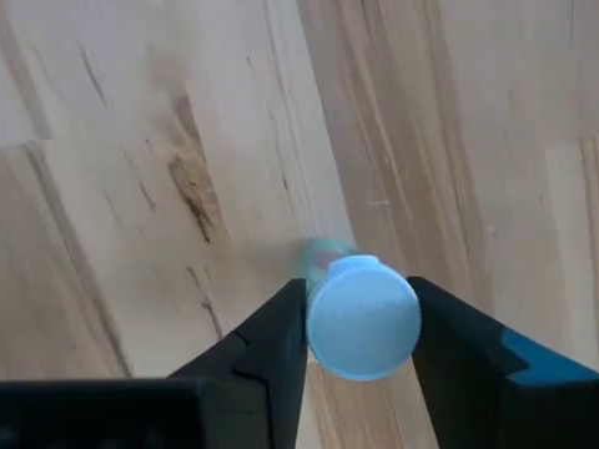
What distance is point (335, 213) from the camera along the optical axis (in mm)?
149

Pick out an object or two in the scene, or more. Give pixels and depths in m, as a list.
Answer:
- small medicine bottle [362, 317]: 0.088 m

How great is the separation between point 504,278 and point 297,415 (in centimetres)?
11.6

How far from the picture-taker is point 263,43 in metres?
0.14

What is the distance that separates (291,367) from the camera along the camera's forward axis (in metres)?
0.08

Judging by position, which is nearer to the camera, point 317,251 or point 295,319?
point 295,319

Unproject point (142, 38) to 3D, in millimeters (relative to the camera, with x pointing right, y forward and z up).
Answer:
(-50, 133, 60)

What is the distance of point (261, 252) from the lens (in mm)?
146

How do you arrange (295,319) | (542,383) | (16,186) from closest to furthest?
(542,383) → (295,319) → (16,186)

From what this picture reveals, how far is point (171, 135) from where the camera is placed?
13.7cm

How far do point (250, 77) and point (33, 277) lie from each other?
97 mm

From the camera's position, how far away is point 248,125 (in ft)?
0.46

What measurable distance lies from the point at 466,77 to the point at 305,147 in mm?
69

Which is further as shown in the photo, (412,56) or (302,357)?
(412,56)

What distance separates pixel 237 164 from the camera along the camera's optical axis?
0.14 meters

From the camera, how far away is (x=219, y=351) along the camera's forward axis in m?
0.07

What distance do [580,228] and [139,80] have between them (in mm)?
183

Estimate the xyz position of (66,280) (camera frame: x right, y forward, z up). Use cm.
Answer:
(-7.6, 13.7, -1.8)
